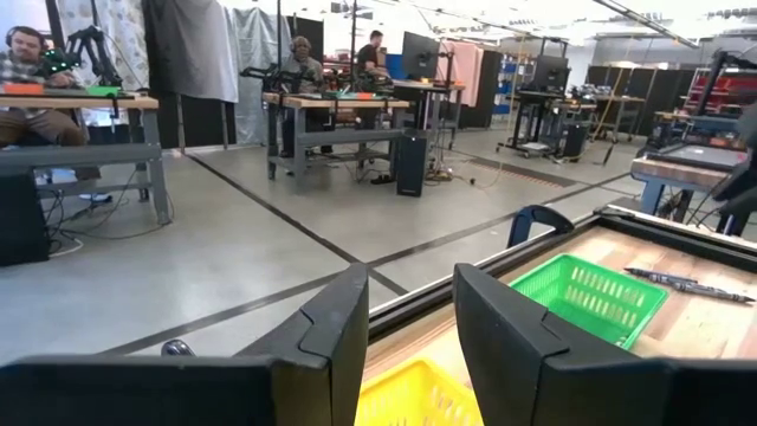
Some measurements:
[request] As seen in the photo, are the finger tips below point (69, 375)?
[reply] No.
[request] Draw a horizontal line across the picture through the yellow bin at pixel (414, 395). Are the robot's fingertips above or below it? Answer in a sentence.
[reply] The robot's fingertips appear above the yellow bin at pixel (414, 395) in the picture.
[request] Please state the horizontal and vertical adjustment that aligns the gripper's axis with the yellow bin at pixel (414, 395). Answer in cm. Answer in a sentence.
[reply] Aligning the claw with the yellow bin at pixel (414, 395) in gripper coordinates takes 1.3 cm to the right and 15.0 cm down.
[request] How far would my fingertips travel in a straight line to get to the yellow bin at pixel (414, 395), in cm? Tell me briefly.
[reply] Around 18.6 cm to the yellow bin at pixel (414, 395).
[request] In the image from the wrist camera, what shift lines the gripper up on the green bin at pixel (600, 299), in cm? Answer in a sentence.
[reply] I'd say 23.9 cm to the right and 18.2 cm down.
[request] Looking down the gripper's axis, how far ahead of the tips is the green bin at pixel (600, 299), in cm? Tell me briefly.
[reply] Something like 28.0 cm.
